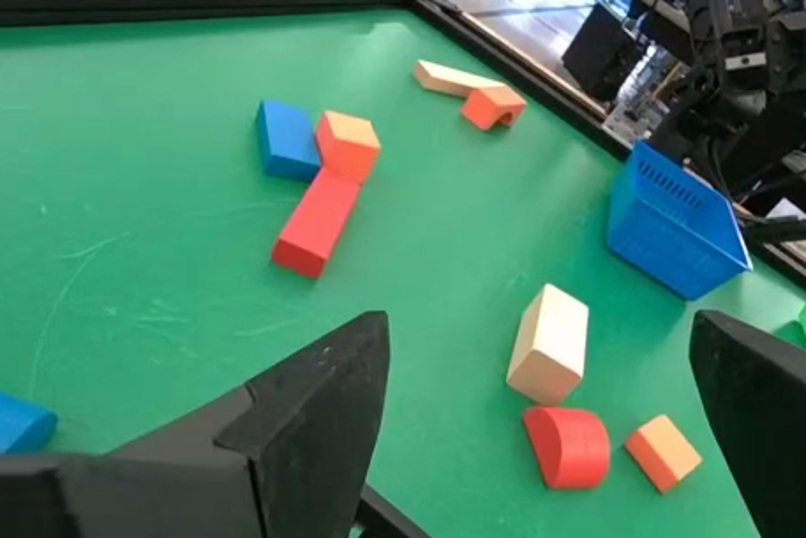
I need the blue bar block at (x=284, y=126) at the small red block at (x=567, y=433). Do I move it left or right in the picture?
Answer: right
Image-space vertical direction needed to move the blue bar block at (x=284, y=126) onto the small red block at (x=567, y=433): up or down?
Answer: down
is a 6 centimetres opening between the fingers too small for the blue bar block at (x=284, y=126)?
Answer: no
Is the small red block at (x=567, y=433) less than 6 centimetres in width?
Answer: yes
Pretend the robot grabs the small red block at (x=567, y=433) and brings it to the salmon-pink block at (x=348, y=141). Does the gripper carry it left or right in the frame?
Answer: left
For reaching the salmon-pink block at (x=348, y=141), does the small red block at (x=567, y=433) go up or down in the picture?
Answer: up
